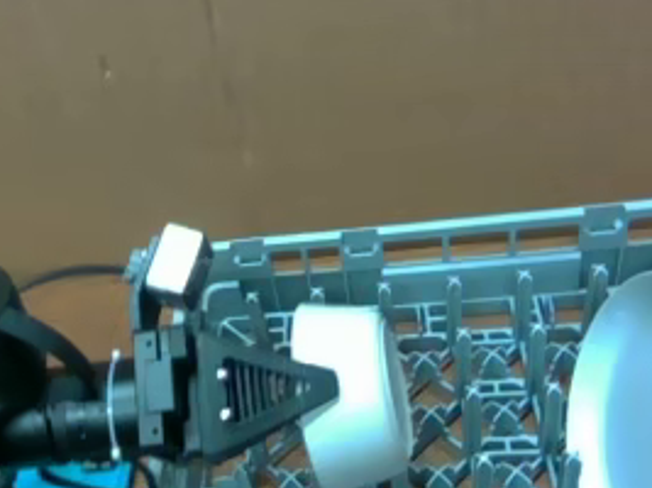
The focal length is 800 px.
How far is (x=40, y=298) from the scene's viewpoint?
0.81 meters

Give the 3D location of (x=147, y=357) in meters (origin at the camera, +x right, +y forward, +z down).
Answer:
(-0.091, 0.395, 0.058)

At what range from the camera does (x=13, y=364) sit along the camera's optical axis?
38.4 centimetres

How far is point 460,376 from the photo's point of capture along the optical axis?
0.65m

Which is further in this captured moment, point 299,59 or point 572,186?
point 572,186

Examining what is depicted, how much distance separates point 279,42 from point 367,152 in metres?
0.13

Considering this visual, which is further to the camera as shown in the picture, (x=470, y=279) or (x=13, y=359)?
(x=470, y=279)

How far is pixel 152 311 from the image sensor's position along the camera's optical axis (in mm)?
443

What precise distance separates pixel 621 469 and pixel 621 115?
12.06 inches

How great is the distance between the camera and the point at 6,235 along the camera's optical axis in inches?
31.18

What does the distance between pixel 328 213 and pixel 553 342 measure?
0.23 meters

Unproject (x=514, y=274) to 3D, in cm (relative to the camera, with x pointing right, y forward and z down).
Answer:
(15.0, 69.0, 2.5)

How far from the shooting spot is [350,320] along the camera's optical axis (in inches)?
18.54

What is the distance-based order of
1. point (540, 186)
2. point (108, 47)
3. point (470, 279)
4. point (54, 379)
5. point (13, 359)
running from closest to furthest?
1. point (13, 359)
2. point (54, 379)
3. point (108, 47)
4. point (470, 279)
5. point (540, 186)

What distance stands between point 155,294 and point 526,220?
0.34 m

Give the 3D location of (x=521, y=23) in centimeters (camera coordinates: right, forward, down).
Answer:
(14.5, 64.4, -16.9)

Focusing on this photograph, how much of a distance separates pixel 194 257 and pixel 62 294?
431mm

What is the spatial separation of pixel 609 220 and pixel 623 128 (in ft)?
0.31

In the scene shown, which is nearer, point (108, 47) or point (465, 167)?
point (108, 47)

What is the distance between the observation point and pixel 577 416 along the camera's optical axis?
0.56 metres

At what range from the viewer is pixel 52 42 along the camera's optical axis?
2.106 ft

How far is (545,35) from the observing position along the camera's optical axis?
0.65 meters

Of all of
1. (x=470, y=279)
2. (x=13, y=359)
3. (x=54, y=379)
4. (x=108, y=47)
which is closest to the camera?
(x=13, y=359)
